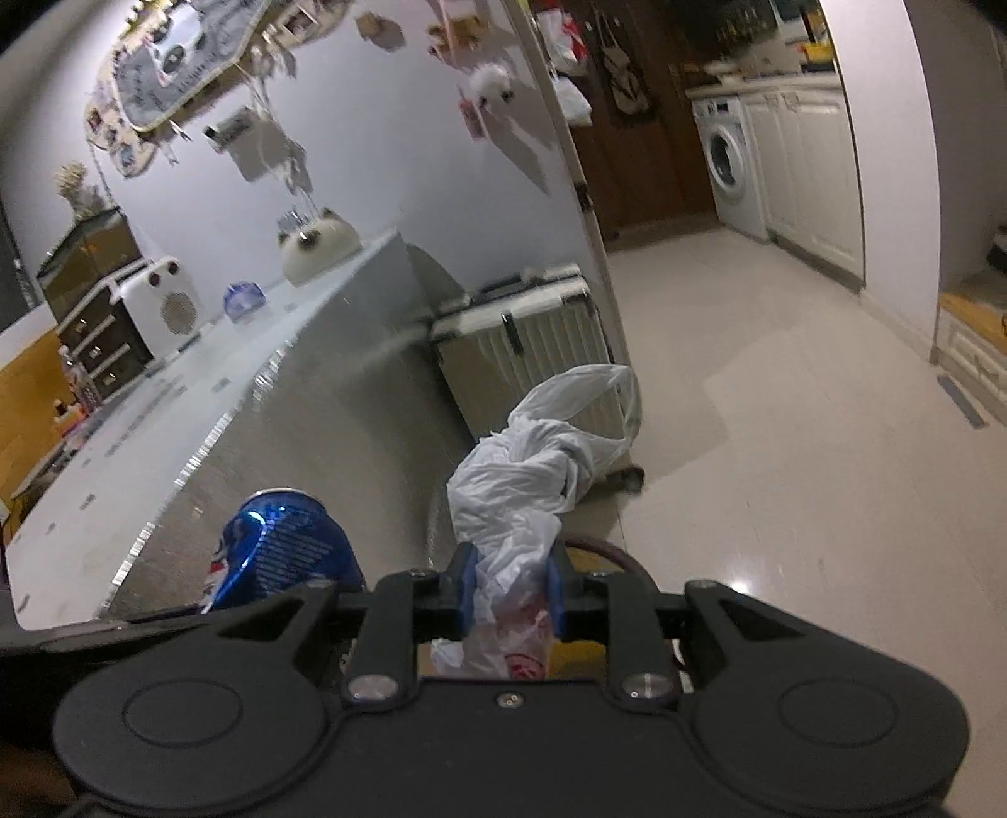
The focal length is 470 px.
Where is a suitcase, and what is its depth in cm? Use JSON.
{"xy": [519, 333], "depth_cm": 91.6}
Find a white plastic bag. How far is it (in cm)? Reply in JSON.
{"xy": [508, 495], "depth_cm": 15.4}
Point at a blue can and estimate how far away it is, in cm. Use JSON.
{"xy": [281, 540], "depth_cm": 19.4}
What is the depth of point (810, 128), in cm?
126.7
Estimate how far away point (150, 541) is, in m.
0.243
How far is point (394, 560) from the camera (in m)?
0.580
